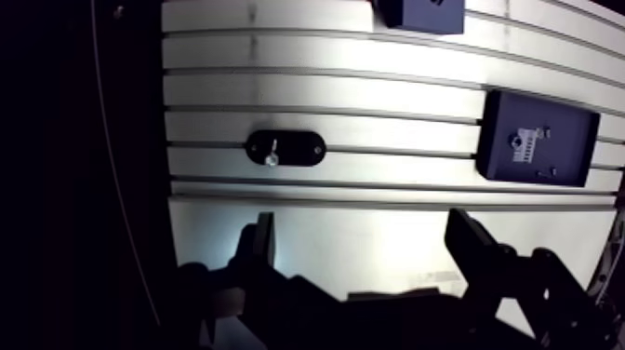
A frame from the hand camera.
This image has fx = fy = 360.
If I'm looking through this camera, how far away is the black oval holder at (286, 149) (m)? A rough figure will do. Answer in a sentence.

From the lens, the black oval holder at (286, 149) is about 0.45 meters away.

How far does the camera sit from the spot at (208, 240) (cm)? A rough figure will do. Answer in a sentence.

From the viewpoint of this photo, the spot at (208, 240) is 51 centimeters away.

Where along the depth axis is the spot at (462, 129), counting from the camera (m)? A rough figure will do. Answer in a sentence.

Seen from the camera, the spot at (462, 129) lies at a depth of 0.46 meters.

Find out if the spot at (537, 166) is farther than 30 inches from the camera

Nope.

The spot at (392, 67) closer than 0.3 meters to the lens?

Nope.

